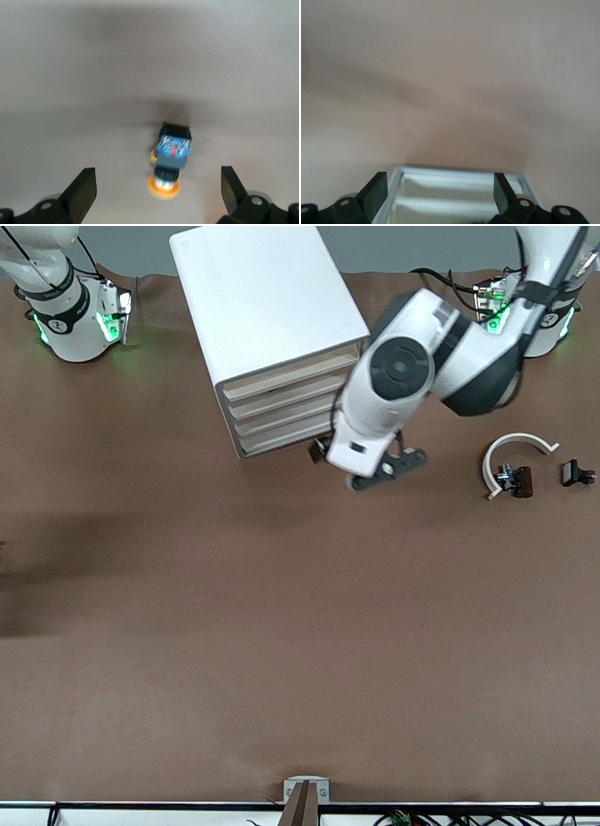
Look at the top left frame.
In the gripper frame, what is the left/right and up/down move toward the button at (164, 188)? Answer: right 0.1 in, down 2.2 in
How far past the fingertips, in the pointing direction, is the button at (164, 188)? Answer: 2.7 in
